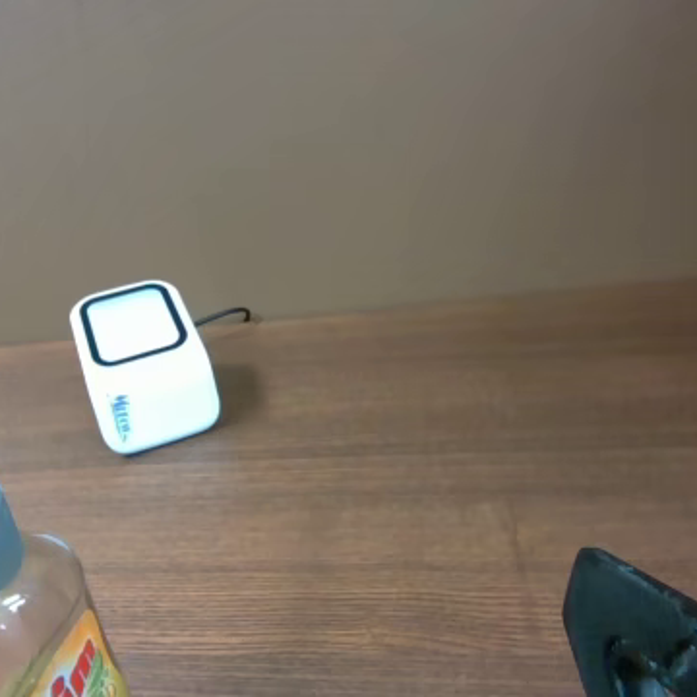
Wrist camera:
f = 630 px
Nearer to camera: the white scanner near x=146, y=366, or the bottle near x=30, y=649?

the bottle

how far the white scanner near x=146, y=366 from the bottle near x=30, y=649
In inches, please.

11.5 in

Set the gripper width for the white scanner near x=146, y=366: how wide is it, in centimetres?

8.9 cm

